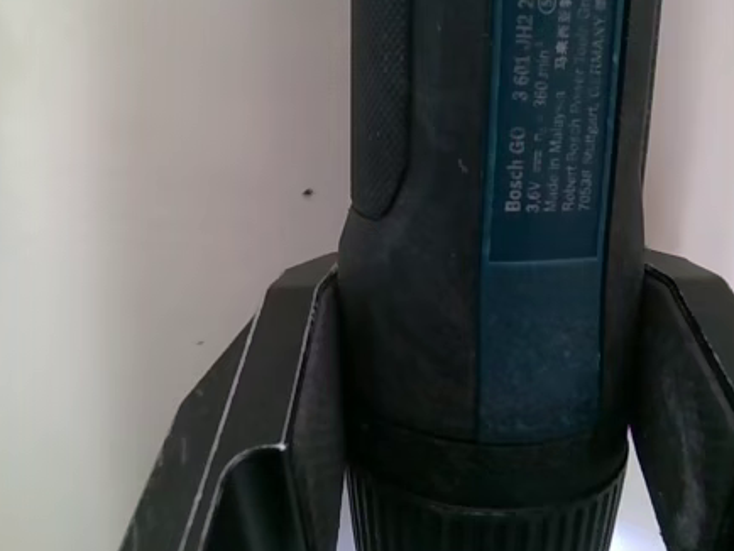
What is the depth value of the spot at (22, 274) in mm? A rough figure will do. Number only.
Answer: 126
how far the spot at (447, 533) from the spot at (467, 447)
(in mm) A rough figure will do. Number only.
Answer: 12
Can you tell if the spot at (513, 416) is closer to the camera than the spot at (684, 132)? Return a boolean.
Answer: True
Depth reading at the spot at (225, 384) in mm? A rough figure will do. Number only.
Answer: 67
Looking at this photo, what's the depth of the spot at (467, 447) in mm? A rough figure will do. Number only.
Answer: 74
